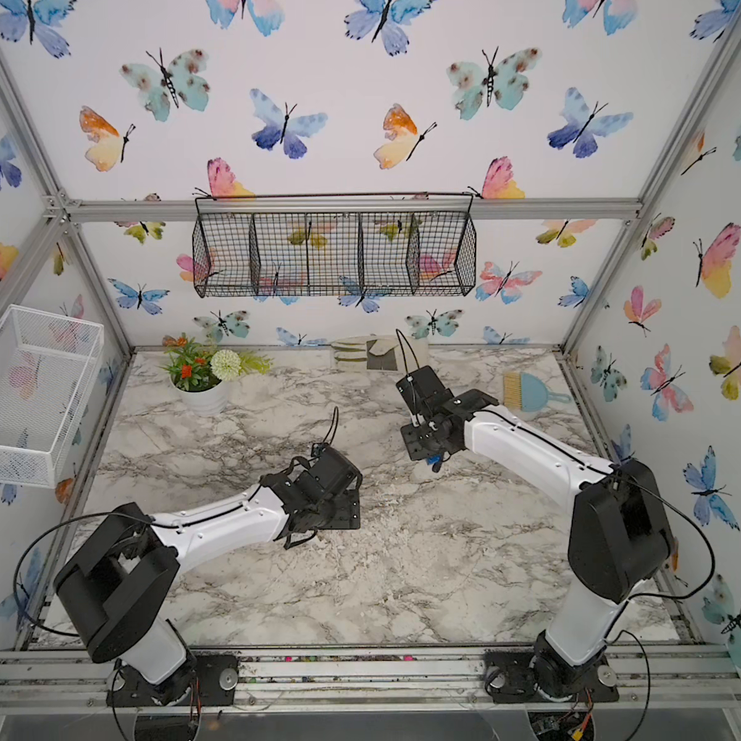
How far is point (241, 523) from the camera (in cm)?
54.5
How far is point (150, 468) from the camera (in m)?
1.009
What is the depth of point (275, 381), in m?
1.170
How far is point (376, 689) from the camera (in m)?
0.750
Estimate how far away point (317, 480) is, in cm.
67.9
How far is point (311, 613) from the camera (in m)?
0.826
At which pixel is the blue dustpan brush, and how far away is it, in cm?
(522, 391), 113.8 cm
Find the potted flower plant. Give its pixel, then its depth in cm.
(191, 366), 97.7 cm
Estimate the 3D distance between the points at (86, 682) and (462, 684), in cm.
61.5
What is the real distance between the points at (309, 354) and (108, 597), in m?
0.851
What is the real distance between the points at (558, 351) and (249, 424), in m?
0.850
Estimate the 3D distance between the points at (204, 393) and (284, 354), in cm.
29.9
